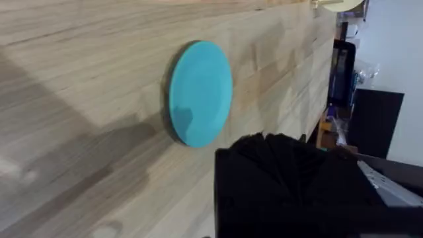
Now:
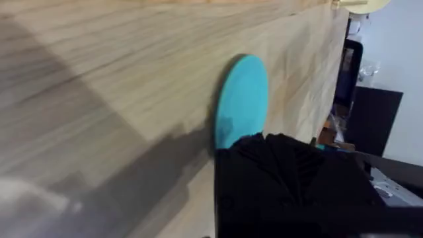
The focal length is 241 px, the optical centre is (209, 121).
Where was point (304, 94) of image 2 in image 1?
[284, 89]
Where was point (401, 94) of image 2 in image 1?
[402, 95]
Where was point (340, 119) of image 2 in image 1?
[341, 121]
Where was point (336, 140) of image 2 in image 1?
[339, 143]
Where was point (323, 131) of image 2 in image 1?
[324, 133]
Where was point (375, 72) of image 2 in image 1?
[375, 74]
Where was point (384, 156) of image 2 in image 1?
[388, 158]
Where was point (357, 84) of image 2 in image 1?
[358, 86]
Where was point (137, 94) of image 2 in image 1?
[81, 63]
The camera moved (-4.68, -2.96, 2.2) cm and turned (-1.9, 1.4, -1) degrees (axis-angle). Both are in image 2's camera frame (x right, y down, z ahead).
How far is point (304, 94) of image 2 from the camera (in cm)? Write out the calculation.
In image 1: (284, 89)
Lens distortion: small
With the camera's turn undone = (284, 89) rotated by (1.9, -1.4, 1) degrees = (279, 82)
Disparity in x = 279 - 304 = -25 px
Pixels from centre = 279 - 209 = 70 px
Depth = (focal length × move right - pixels from centre × move ahead) / disparity = (241 × (-4.68) - 70 × 2.2) / (-25) = (-1127.88 - 154) / (-25) = -1281.88 / (-25) = 51.3 cm
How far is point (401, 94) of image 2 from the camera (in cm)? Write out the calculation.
In image 1: (402, 95)
Lens distortion: small
With the camera's turn undone = (402, 95) rotated by (1.9, -1.4, 1) degrees = (394, 91)
Disparity in x = 394 - 401 = -7 px, too small to triangulate
Depth ≈ 206.6 cm
